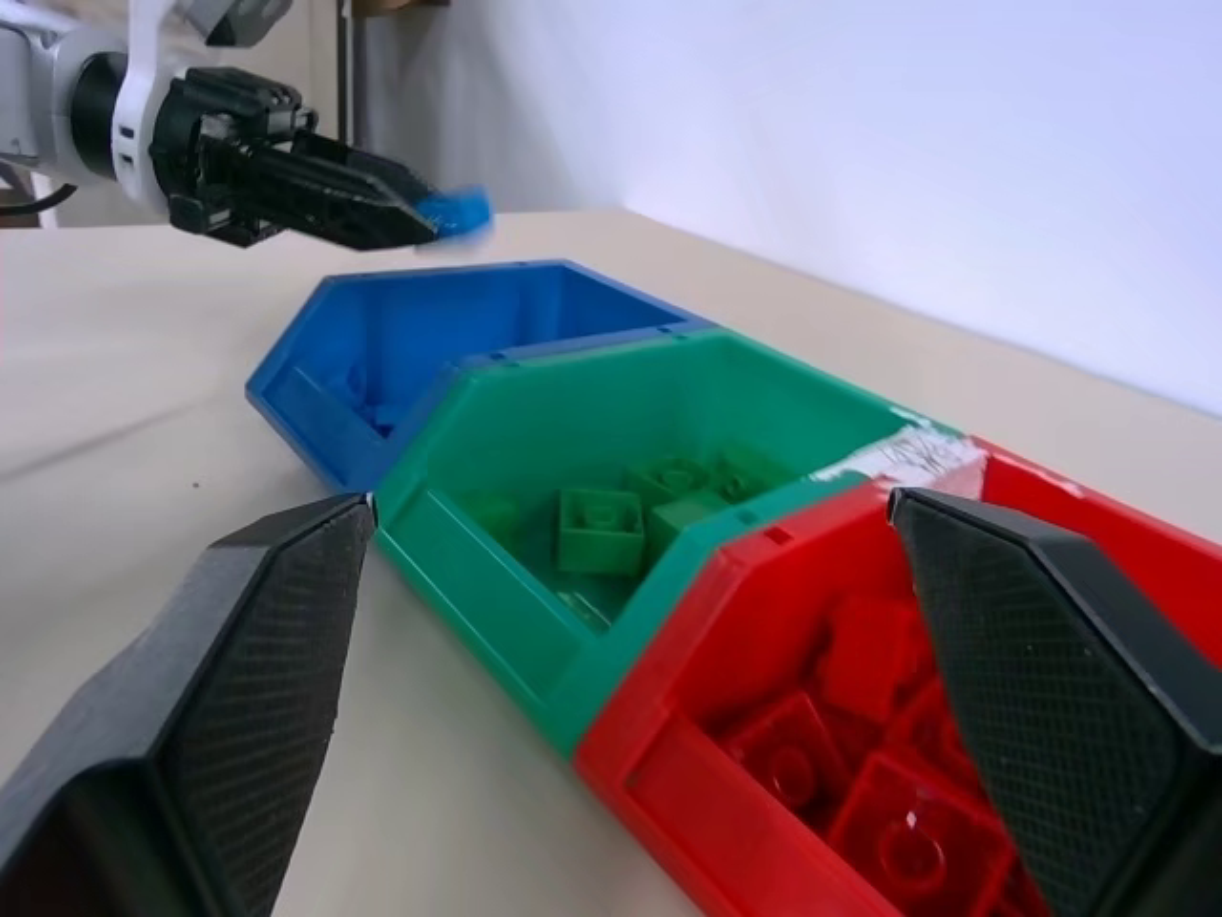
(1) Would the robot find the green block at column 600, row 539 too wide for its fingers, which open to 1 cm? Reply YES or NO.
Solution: YES
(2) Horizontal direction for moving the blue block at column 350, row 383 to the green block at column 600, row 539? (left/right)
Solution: right
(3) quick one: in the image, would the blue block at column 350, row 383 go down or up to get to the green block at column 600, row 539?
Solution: down
